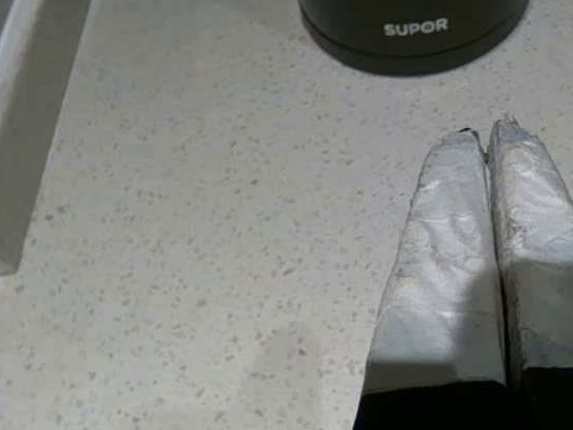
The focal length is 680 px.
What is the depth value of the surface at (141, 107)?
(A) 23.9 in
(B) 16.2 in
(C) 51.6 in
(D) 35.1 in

(B) 16.2 in

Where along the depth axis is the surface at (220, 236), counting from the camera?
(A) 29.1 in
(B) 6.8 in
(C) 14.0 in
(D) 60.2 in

(C) 14.0 in

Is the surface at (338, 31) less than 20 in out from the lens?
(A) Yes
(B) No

(A) Yes

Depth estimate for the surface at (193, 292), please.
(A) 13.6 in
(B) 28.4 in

(A) 13.6 in

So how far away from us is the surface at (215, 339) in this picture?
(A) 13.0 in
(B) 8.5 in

(A) 13.0 in

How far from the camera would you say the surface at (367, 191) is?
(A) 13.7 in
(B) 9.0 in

(A) 13.7 in

